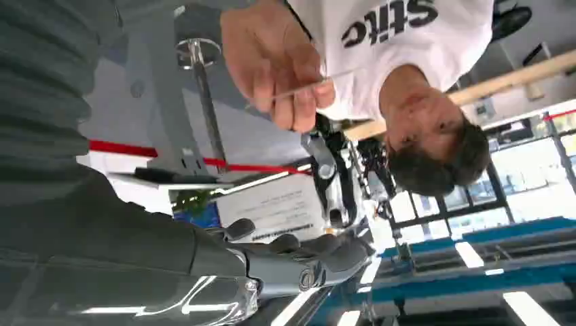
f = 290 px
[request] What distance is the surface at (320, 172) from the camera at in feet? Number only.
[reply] 6
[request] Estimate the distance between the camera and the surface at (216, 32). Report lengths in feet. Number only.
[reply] 7
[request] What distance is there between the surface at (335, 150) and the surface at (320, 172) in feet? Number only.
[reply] 1
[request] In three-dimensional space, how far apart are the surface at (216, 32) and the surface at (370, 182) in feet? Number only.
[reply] 11
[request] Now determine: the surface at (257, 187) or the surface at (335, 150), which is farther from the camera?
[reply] surface at (257, 187)
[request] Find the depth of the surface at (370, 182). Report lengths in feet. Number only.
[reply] 15
